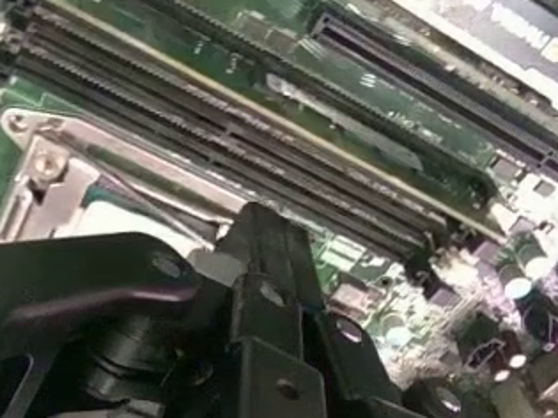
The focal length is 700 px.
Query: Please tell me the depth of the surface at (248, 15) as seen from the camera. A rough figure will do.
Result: Roughly 0.19 m.
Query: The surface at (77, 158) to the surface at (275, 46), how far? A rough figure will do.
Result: approx 0.06 m
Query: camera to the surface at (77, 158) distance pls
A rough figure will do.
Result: Maybe 0.20 m.
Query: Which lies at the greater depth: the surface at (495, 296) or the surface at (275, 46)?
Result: The surface at (495, 296), I'd say.
